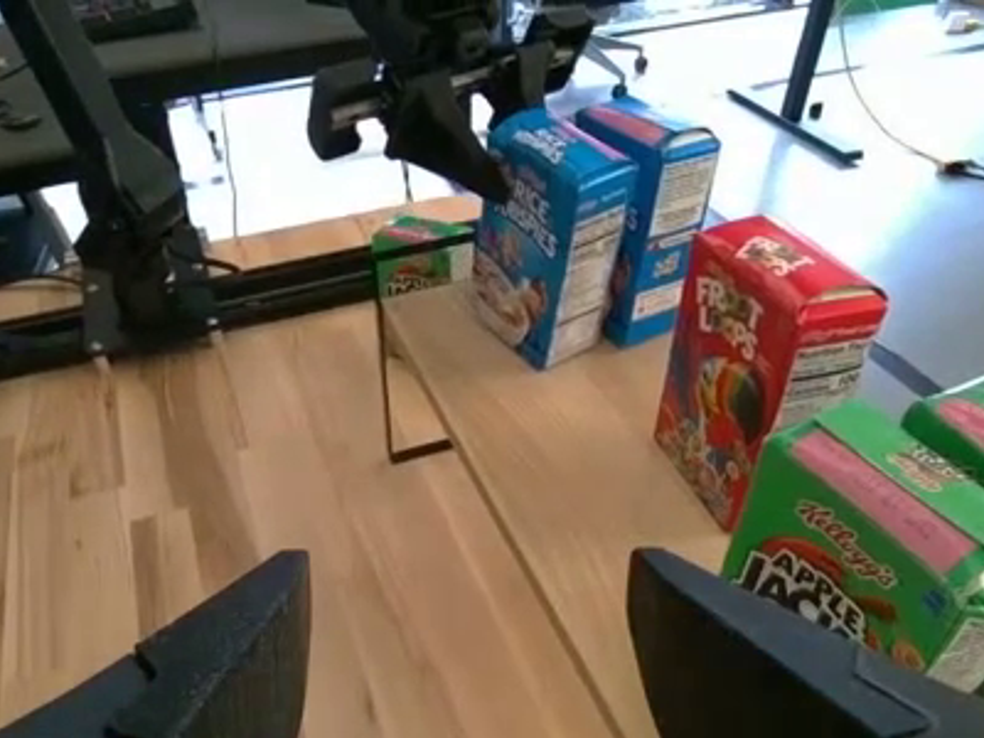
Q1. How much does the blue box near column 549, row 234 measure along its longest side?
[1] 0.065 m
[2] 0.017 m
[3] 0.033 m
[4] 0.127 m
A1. 4

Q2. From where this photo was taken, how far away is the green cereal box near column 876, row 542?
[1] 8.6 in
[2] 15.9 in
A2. 1

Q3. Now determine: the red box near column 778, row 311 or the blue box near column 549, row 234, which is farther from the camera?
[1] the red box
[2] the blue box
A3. 2

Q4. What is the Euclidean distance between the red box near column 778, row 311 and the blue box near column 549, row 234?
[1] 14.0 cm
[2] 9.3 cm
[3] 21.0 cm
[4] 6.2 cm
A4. 1

